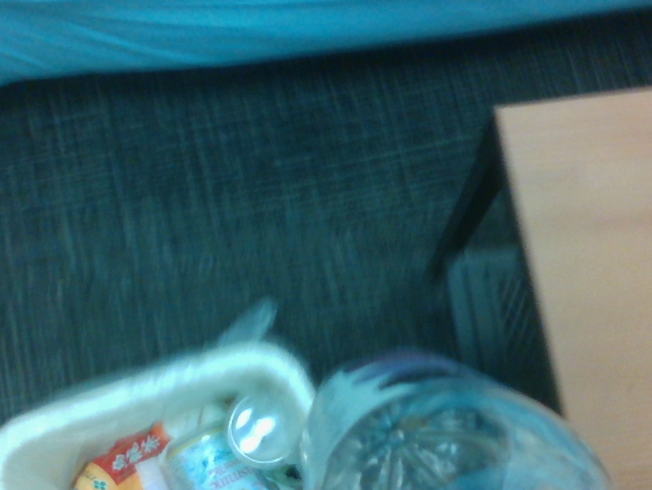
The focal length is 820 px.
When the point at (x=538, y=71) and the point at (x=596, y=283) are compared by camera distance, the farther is the point at (x=538, y=71).
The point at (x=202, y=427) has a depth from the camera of 0.71 m.
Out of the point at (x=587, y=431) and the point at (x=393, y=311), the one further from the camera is the point at (x=393, y=311).
